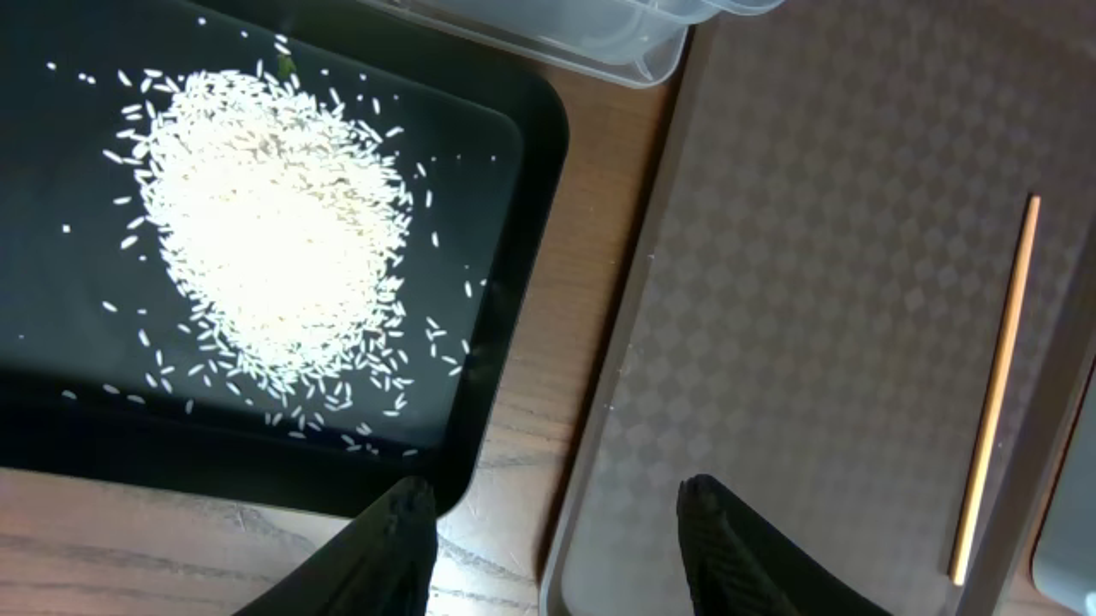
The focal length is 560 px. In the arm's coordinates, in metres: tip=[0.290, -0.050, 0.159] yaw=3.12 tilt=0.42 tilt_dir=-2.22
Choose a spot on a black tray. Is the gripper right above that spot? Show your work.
Black tray: at (476, 110)
Where the gripper would land: (457, 339)
Error right in the picture ≈ 0.010 m
Error up in the picture ≈ 0.101 m
Picture right, in the arm's axes = (cos(yaw), sin(yaw)) = (cos(3.12), sin(3.12)) = (-1.000, 0.022)
Picture up, in the arm's axes = (-sin(yaw), cos(yaw)) = (-0.022, -1.000)
Move = error right · picture right + error up · picture up = 0.010 · (-1.000, 0.022) + 0.101 · (-0.022, -1.000) = (-0.012, -0.101) m
Goal = tip + move = (0.290, -0.050) + (-0.012, -0.101) = (0.278, -0.151) m
Distance to move = √((-0.012)² + (-0.101)²) = 0.102 m
Lined up (within 0.02 m)? 0.102 ≥ 0.02, so no
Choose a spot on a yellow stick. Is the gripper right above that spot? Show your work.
Yellow stick: at (1014, 302)
Where the gripper would land: (457, 339)
Error right in the picture ≈ 0.329 m
Error up in the picture ≈ 0.012 m
Picture right, in the arm's axes = (cos(yaw), sin(yaw)) = (cos(3.12), sin(3.12)) = (-1.000, 0.022)
Picture up, in the arm's axes = (-sin(yaw), cos(yaw)) = (-0.022, -1.000)
Move = error right · picture right + error up · picture up = 0.329 · (-1.000, 0.022) + 0.012 · (-0.022, -1.000) = (-0.329, -0.005) m
Goal = tip + move = (0.290, -0.050) + (-0.329, -0.005) = (-0.039, -0.055) m
Distance to move = √((-0.329)² + (-0.005)²) = 0.329 m
Lined up (within 0.02 m)? 0.329 ≥ 0.02, so no
